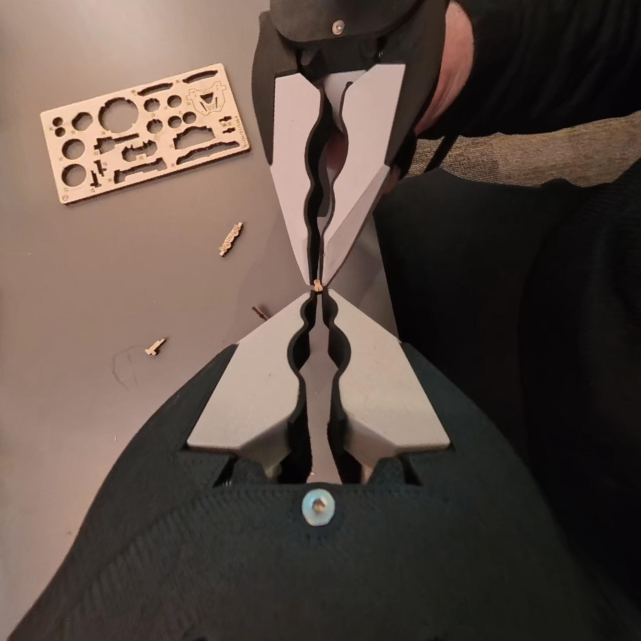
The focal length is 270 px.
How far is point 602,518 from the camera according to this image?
0.541ft

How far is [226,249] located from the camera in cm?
22.4

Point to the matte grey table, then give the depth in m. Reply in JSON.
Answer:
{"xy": [103, 278], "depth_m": 0.222}

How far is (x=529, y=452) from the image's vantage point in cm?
20.8

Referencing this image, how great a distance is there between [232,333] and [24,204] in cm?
21.2

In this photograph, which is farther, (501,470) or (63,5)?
(63,5)

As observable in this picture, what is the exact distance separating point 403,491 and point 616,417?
0.166 metres

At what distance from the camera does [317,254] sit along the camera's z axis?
14.7 cm

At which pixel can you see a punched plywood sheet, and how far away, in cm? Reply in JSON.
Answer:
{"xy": [145, 133], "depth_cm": 23.5}

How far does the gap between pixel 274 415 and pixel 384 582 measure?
0.040 meters

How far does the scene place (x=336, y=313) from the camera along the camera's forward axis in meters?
0.112

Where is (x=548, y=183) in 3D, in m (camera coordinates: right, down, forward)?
(0.245, -0.147, 0.289)

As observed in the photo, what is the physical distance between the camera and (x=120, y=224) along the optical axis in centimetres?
22.8

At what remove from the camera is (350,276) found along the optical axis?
0.225 m

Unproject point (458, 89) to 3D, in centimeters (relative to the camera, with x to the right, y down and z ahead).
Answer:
(8.9, -14.8, 17.3)

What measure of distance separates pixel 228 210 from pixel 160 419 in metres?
0.205

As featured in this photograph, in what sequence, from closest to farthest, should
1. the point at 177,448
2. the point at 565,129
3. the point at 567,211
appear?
the point at 177,448 < the point at 567,211 < the point at 565,129

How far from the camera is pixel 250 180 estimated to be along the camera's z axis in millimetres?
235

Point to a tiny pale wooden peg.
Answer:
[318,285]

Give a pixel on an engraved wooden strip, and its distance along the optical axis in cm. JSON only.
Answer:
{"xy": [231, 239], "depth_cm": 22.4}

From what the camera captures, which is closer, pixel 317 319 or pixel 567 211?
pixel 317 319

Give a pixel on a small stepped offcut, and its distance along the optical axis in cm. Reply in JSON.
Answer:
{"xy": [155, 347], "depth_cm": 21.2}
